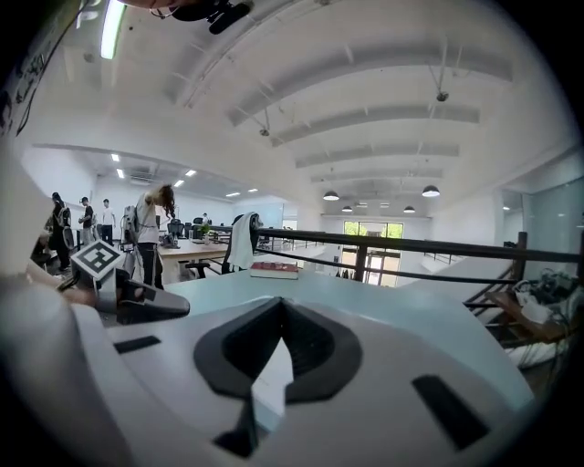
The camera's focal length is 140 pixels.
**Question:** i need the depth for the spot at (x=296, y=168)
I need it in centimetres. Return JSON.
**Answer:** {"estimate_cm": 519.0}

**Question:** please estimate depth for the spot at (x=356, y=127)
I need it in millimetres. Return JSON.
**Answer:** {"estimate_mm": 2813}

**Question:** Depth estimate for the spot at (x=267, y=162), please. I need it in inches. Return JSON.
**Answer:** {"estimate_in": 164.5}

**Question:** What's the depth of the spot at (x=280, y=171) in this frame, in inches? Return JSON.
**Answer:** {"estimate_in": 184.6}

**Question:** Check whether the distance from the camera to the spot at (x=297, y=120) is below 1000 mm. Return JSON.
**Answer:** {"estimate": false}

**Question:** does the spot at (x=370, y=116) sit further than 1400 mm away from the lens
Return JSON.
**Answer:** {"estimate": true}

